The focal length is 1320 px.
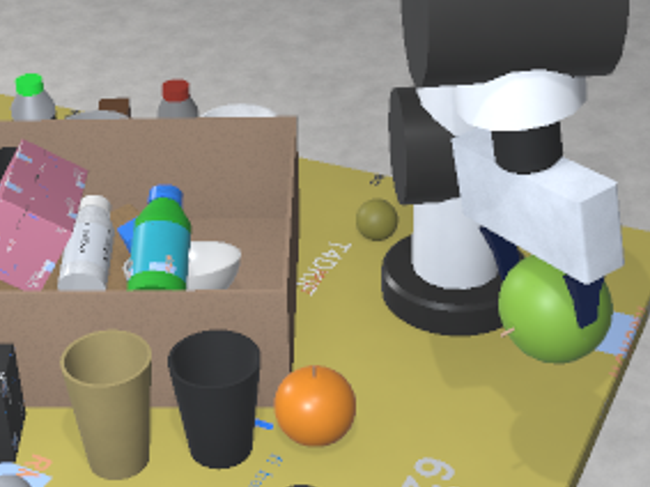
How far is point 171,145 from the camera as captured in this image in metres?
1.321

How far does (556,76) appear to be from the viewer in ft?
2.554

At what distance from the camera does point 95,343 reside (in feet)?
3.419

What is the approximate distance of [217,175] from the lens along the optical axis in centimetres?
134.0

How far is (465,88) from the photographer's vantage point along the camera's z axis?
31.34 inches

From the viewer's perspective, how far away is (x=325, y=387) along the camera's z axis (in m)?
1.052

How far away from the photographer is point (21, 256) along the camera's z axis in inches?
43.00
